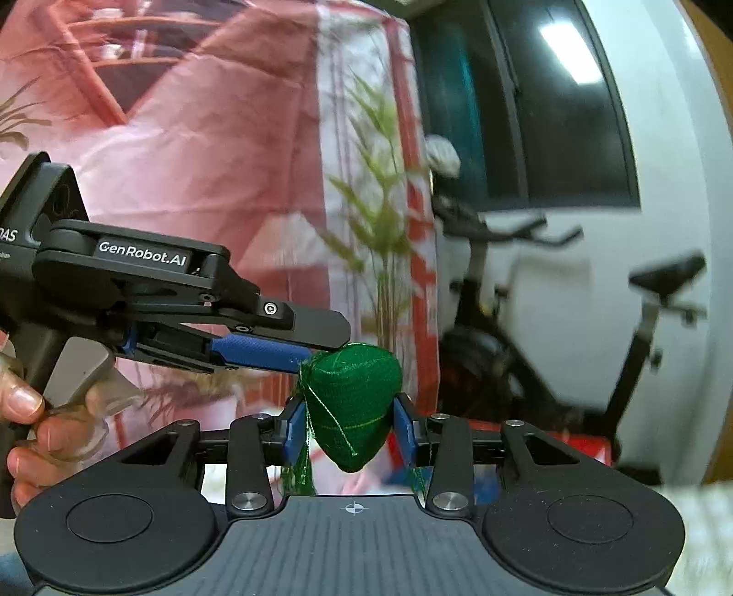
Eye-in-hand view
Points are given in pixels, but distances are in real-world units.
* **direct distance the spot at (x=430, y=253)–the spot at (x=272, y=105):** 62.3 centimeters
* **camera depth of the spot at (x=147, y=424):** 58.2 centimeters
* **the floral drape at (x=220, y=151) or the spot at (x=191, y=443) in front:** the spot at (x=191, y=443)
